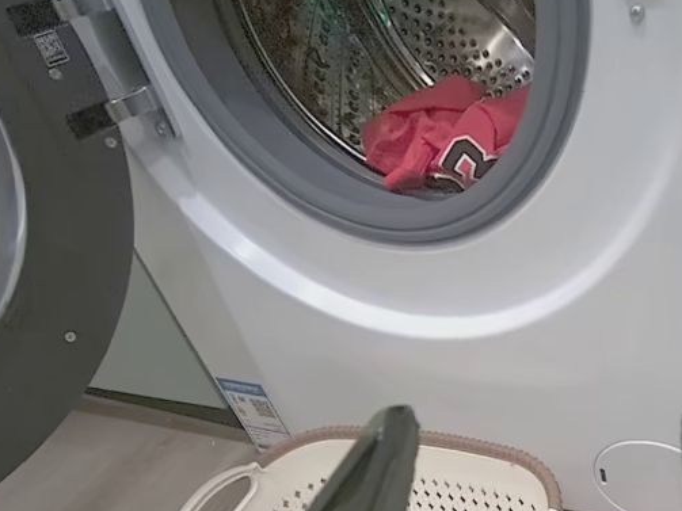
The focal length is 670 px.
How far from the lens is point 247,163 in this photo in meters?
0.628

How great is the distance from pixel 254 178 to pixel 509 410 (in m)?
0.298

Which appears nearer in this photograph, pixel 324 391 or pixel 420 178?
pixel 420 178

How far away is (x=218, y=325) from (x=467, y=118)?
1.137 ft

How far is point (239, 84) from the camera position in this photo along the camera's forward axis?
631 millimetres

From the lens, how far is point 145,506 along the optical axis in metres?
0.918

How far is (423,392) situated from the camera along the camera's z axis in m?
0.627

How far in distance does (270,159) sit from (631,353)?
339 mm

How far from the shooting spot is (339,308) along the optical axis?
639 millimetres

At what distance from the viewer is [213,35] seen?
0.620 meters

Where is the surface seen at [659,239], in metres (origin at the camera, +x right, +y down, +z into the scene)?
(0.205, -0.015, 0.411)

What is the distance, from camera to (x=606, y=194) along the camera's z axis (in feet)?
1.443

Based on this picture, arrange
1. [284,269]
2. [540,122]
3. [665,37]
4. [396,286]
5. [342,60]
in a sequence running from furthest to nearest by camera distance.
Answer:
[342,60], [284,269], [396,286], [540,122], [665,37]

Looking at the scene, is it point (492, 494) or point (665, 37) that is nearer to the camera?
point (665, 37)

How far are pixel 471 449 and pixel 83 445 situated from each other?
73.6 centimetres

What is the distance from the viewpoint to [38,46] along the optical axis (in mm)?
586

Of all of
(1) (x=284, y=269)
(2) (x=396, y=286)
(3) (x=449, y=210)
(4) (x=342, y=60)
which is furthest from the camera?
(4) (x=342, y=60)

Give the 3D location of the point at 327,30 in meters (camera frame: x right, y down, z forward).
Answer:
(-0.008, -0.265, 0.889)

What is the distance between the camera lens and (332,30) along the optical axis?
89.3cm

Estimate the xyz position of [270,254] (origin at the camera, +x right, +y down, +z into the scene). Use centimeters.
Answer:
(-6.1, 0.1, 67.0)

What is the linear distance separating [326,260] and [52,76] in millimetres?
235

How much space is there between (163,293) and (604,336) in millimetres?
481

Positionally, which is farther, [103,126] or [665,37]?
[103,126]
